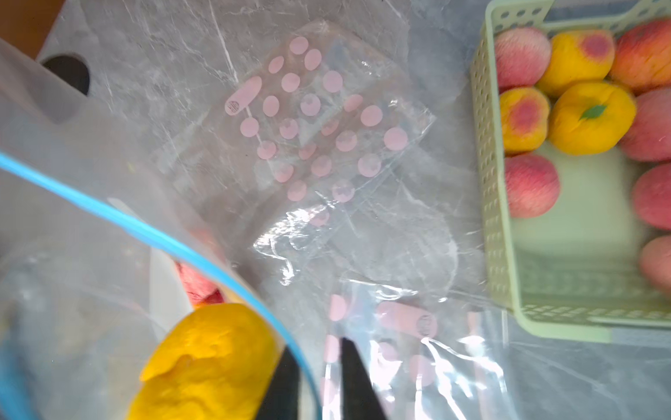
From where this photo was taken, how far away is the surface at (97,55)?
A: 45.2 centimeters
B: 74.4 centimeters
A
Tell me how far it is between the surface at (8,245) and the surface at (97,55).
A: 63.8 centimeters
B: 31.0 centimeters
B
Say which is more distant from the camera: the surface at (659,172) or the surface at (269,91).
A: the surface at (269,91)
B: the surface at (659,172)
A
